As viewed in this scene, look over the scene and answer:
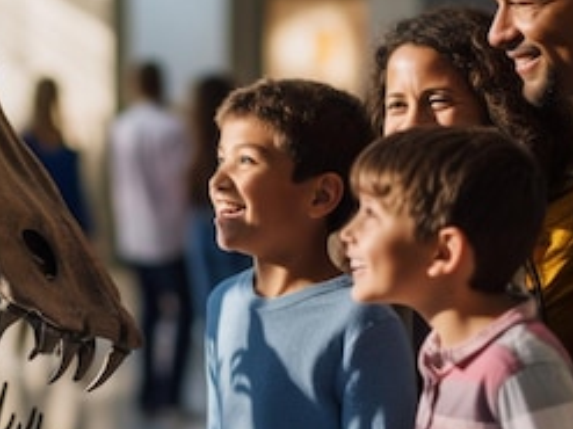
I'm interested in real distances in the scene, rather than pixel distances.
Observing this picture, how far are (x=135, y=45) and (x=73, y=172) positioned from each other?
35.8 ft

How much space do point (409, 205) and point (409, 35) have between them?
0.92 meters

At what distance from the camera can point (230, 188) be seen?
2.95m

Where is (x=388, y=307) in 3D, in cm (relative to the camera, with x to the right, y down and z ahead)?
(15, 14, 290)

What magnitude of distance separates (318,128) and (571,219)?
441 mm

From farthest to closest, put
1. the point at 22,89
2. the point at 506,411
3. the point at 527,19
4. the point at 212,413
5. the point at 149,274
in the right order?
the point at 22,89
the point at 149,274
the point at 212,413
the point at 527,19
the point at 506,411

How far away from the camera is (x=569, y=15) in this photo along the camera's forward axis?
8.58 feet

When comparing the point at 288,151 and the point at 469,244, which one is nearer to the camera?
the point at 469,244

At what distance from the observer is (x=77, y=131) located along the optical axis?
1836 cm

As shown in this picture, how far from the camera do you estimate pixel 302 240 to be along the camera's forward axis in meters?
2.97

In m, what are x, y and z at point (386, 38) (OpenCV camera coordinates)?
(0.17, -0.30, 3.24)

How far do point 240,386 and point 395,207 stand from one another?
29.5 inches

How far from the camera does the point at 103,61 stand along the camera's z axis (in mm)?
17651

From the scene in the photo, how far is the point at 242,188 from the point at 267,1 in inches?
658

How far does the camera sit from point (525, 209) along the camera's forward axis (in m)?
2.28

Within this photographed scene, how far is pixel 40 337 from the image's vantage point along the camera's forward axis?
2496mm

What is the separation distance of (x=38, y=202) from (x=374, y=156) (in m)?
0.58

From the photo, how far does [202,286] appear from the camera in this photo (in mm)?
10440

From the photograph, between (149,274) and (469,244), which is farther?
(149,274)

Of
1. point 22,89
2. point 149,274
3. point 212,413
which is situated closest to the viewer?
point 212,413

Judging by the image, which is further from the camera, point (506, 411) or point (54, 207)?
point (54, 207)

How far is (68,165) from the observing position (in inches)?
412

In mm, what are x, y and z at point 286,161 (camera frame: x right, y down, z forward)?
(0, -82, 2953)
